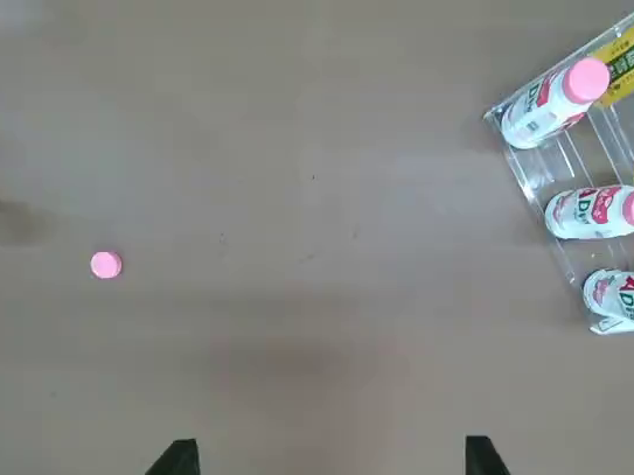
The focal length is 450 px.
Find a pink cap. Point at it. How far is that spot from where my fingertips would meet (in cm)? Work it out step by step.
Where the fingertips would meet: at (336, 440), depth ~ 15.6 cm
Pink cap: at (586, 81), depth ~ 43.0 cm
Ahead = object depth - fingertip depth = 43.0 - 15.6 = 27.4 cm
Right of the fingertips ~ 22.5 cm
Down from the fingertips ~ -24.8 cm
Straight-line distance = sqrt(ahead**2 + right**2 + down**2) = sqrt(27.4**2 + 22.5**2 + (-24.8)**2) = 43.3 cm
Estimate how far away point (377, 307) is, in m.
0.659
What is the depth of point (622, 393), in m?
0.663
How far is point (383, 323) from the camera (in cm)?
66.1
